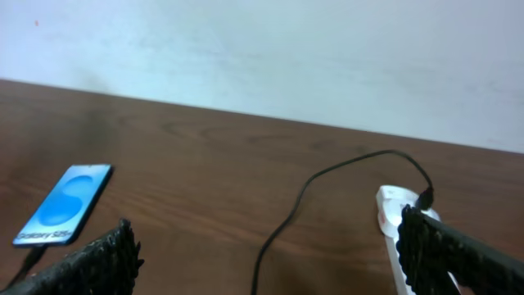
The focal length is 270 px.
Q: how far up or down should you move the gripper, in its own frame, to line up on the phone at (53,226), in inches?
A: 7.1 inches down
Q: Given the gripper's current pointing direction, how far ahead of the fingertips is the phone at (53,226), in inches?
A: 8.2 inches
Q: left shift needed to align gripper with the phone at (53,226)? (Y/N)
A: Y
